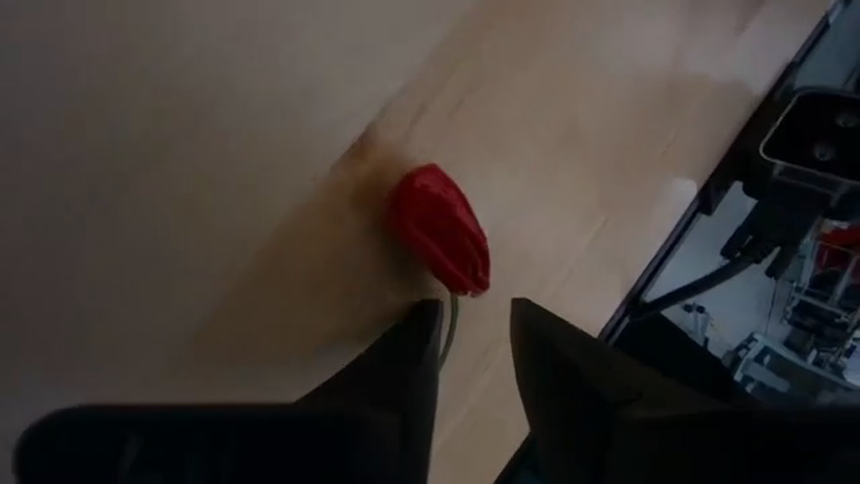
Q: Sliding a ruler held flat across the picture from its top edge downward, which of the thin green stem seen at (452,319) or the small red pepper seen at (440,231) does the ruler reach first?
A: the small red pepper
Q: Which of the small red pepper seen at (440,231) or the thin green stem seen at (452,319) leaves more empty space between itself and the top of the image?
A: the thin green stem
